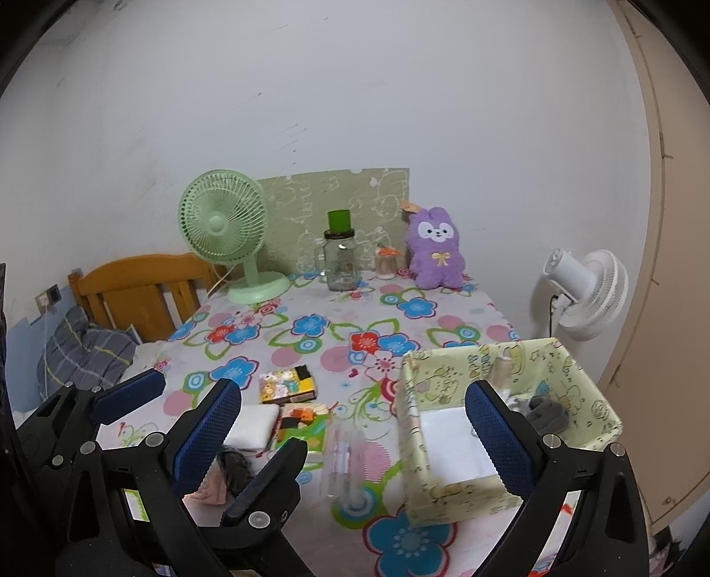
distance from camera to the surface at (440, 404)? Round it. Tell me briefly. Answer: Approximately 29 centimetres.
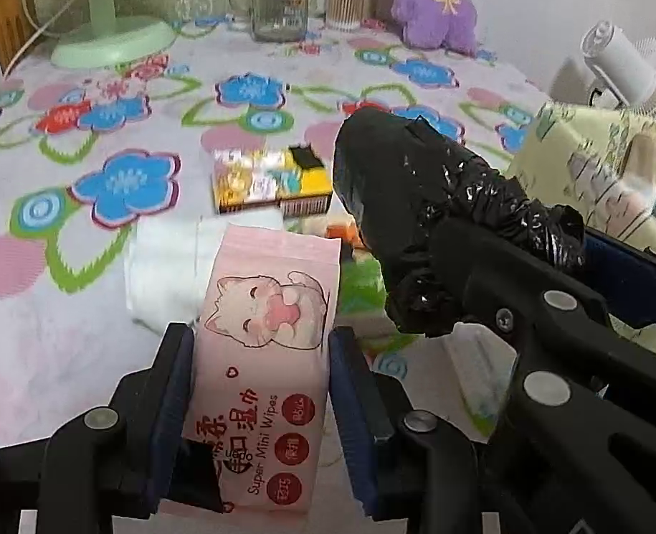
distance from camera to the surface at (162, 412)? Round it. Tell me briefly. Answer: Approximately 8 centimetres.
